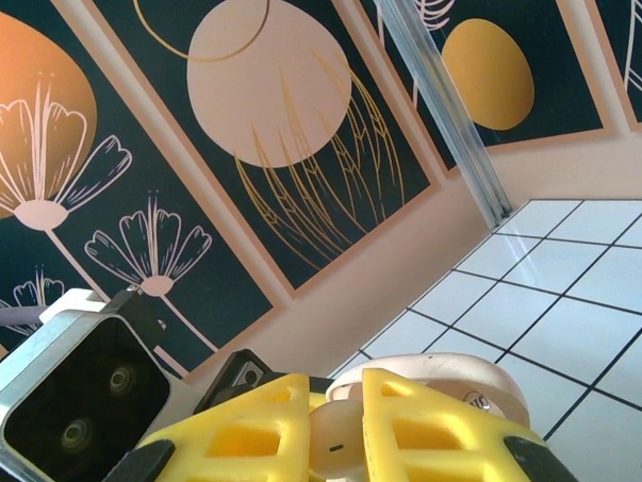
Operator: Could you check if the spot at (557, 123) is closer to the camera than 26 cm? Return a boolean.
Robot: false
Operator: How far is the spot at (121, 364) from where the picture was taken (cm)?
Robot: ~12.7 cm
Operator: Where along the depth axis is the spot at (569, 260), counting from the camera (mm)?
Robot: ~540 mm
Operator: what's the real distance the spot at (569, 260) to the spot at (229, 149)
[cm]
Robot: ~49.2 cm
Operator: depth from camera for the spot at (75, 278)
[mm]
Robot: ~562 mm
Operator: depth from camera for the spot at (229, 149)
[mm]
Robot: ~622 mm
